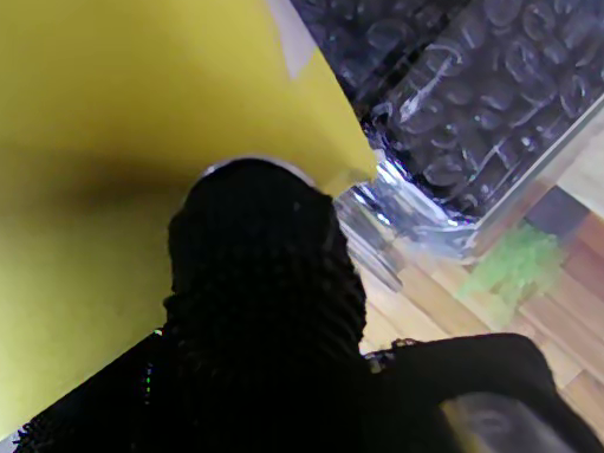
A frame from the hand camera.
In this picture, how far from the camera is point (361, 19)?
168 millimeters
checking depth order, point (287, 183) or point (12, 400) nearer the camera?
Point (287, 183)
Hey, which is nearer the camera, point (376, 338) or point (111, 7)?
Point (111, 7)
